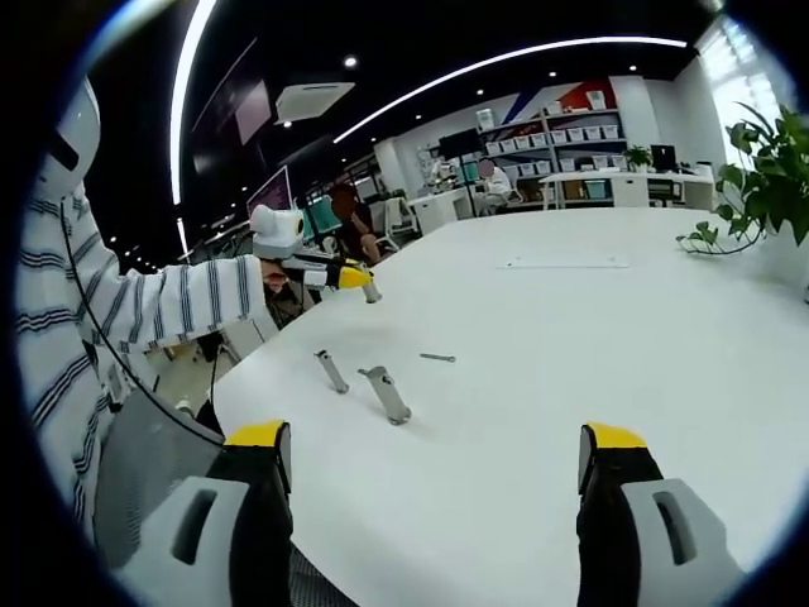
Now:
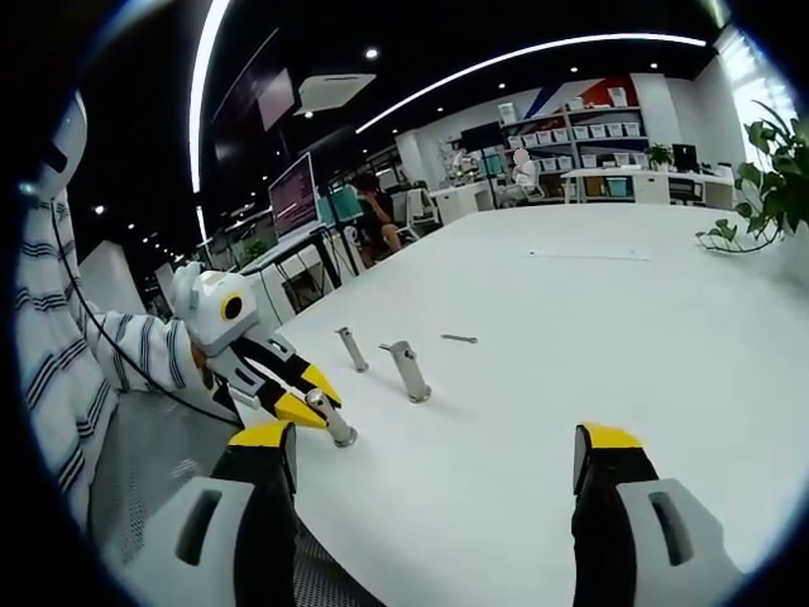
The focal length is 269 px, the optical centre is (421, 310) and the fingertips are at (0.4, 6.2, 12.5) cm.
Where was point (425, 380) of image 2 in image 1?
[404, 402]
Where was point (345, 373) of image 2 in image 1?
[325, 395]
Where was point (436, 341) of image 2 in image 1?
[415, 361]
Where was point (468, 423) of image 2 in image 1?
[449, 444]
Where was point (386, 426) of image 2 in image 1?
[366, 451]
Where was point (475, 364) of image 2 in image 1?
[455, 383]
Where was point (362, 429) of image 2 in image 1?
[342, 453]
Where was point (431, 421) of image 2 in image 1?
[412, 443]
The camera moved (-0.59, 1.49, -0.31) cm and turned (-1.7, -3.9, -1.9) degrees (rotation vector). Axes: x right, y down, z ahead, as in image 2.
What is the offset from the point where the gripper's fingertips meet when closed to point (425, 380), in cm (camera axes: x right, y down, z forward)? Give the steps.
Match in image 1: (404, 402)
Lens distortion: too large to triangulate
Depth ≈ 29.3 cm
Right of the camera ≈ 0.4 cm
Down from the camera ≈ 7.8 cm
Offset = (right, down, depth) − fingertips = (0.4, 7.8, 29.3) − (0.4, 6.2, 12.5) = (0.0, 1.6, 16.8) cm
Would the fingertips close on that exact spot? no
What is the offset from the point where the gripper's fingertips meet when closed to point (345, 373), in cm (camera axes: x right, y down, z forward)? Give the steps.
Match in image 1: (325, 395)
Lens distortion: small
Without the rotation = (325, 395) rotated by (1.7, 3.9, 1.9) degrees = (343, 382)
Disparity in y = 382 − 373 = 9 px, too small to triangulate
Depth ≈ 34.8 cm
Right of the camera ≈ -10.4 cm
Down from the camera ≈ 8.7 cm
Offset = (right, down, depth) − fingertips = (-10.4, 8.7, 34.8) − (0.4, 6.2, 12.5) = (-10.8, 2.5, 22.3) cm
Would the fingertips close on that exact spot? no
